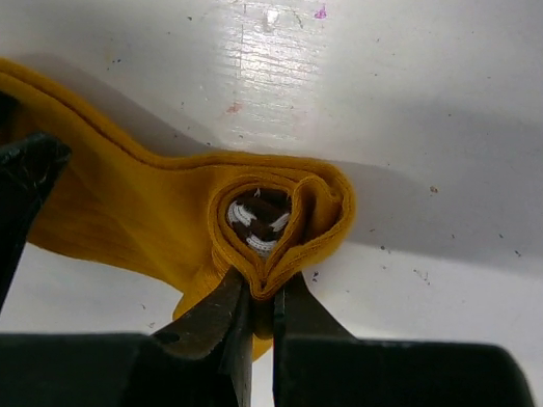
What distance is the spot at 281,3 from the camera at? About 11.8 centimeters
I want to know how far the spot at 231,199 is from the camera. About 14.1 centimeters
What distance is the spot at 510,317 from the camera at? About 15.9 centimeters
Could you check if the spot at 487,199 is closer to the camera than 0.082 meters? No
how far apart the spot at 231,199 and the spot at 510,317 About 12.1 centimeters
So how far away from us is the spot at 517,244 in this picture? About 14.0 centimeters
